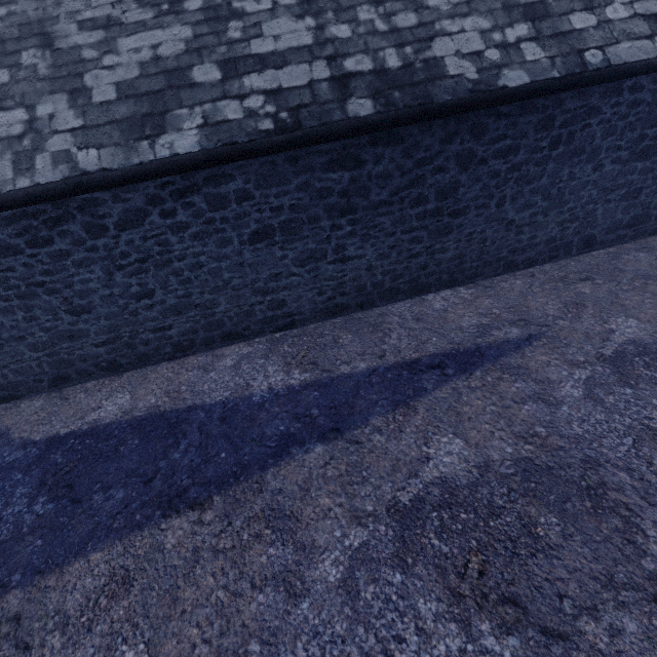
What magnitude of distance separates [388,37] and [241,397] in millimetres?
5160

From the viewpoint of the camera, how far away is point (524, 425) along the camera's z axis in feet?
11.9

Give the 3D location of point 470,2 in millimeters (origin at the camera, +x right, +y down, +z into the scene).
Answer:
(1904, -4364, 4398)

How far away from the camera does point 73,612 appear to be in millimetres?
2895

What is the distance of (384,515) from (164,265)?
4.20 m

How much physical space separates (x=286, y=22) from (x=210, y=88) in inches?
54.3

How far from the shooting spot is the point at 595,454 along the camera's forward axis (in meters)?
3.27

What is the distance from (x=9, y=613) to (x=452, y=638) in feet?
12.6

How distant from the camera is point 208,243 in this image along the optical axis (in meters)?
4.62

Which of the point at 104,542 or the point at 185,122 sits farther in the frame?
the point at 185,122

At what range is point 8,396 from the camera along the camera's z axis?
530 centimetres

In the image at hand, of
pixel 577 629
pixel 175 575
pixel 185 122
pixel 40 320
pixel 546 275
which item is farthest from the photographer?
pixel 546 275

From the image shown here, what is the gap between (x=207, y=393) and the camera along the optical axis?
15.8ft

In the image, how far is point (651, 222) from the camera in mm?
6113

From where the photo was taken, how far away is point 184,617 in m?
2.74

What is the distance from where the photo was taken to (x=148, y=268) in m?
4.63

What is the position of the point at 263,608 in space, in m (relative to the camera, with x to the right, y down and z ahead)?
(-0.54, 2.31, 2.71)

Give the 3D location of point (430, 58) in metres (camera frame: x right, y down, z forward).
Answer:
(1.31, -3.47, 4.21)

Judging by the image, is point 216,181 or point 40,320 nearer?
point 216,181

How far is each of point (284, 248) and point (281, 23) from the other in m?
2.83

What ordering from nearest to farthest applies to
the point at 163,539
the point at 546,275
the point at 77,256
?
the point at 163,539, the point at 77,256, the point at 546,275

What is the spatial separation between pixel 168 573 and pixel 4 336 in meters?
4.21
